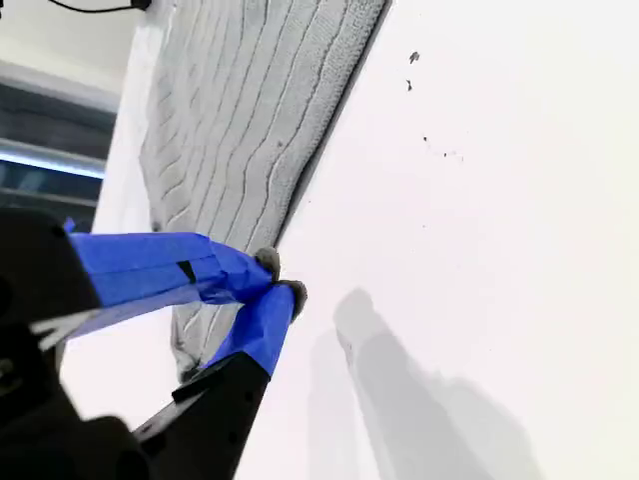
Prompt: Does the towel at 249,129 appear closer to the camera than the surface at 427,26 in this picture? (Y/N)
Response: N.

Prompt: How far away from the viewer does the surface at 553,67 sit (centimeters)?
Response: 9.9cm.

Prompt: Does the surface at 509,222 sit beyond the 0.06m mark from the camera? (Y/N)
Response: Y.

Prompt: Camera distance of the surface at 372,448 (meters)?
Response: 0.134m.

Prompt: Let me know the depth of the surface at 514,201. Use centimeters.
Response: 10.4cm.

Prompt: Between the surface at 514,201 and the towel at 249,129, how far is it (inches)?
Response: 5.8in.

